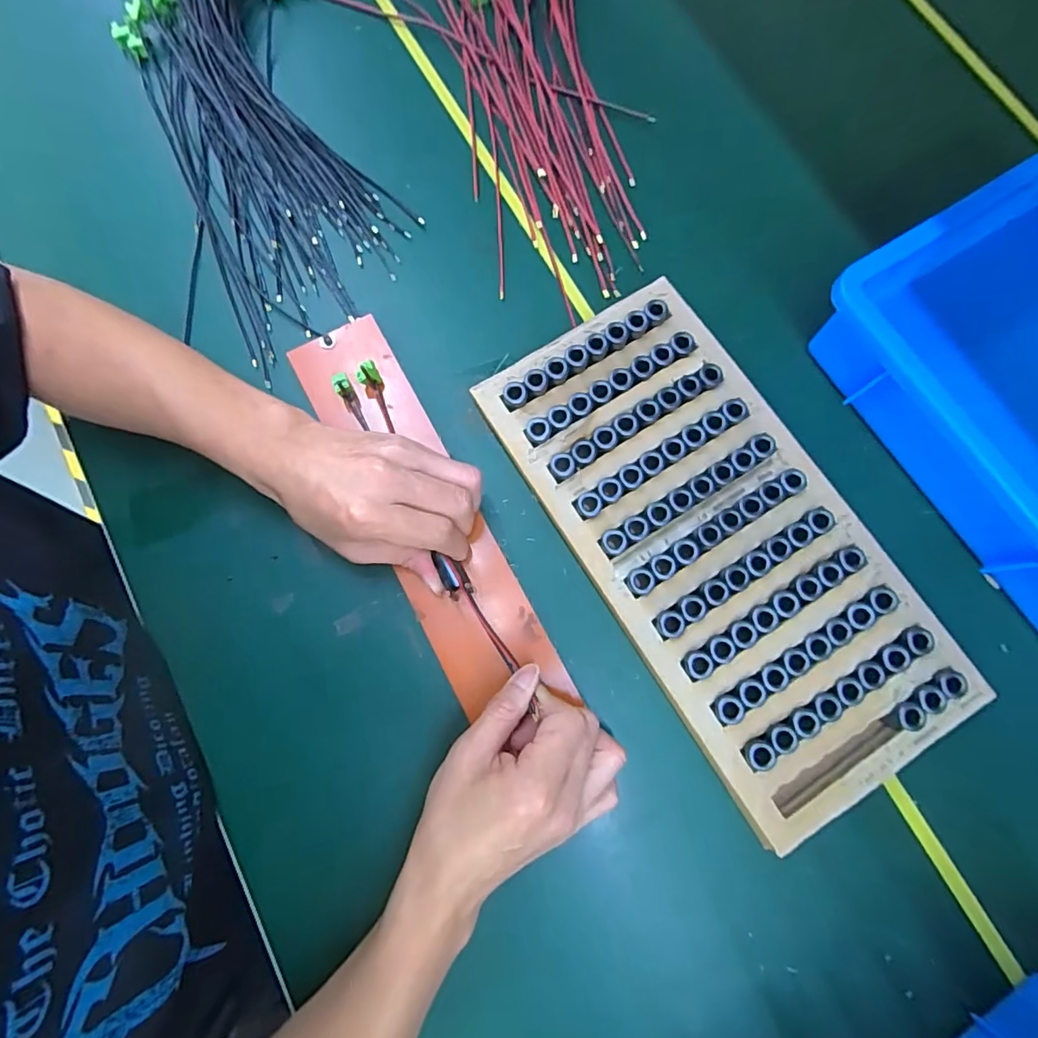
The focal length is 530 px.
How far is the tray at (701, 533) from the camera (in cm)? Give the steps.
Endpoints: (552, 341), (885, 782)
Real size ≈ 38.1 cm
Size in pixels = √((885 − 552)² + (782 − 341)²) = 553 px
Depth = focal length × real size ÷ size in pixels = 530 × 38.1 ÷ 553 = 36.5 cm
